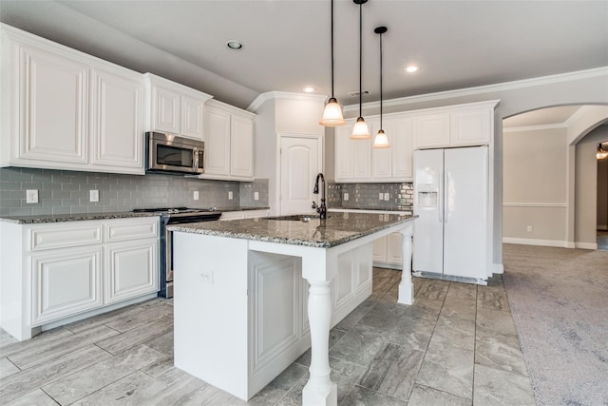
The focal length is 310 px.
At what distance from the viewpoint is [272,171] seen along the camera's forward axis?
186 inches

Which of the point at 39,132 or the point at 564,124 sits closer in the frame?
the point at 39,132

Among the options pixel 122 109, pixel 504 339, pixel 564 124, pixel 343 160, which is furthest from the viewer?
pixel 564 124

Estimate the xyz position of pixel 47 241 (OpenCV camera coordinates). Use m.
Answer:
(-1.99, 0.30, 2.43)

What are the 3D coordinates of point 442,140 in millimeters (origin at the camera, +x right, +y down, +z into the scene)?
(1911, -867, 4328)

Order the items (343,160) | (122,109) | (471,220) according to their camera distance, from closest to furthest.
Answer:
(122,109), (471,220), (343,160)

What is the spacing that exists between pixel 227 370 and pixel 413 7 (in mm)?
2997

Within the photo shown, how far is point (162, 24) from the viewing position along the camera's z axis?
2.85 meters

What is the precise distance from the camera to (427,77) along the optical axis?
13.4 feet

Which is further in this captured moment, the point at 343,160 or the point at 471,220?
the point at 343,160

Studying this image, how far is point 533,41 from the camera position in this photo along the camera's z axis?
123 inches

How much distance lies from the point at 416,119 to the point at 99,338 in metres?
4.44

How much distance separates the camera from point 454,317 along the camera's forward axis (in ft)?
9.36

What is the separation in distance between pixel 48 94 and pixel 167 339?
220cm

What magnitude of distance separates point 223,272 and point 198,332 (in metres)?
0.46

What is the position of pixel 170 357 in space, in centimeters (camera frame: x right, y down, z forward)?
(-90, 104, 212)

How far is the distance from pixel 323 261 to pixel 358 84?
3.60m

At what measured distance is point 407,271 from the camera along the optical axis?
318 centimetres

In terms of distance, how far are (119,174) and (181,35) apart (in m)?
1.59

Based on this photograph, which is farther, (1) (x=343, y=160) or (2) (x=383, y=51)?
(1) (x=343, y=160)

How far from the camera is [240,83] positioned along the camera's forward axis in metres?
4.35

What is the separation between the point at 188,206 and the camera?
421 centimetres

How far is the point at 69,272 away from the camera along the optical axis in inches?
101
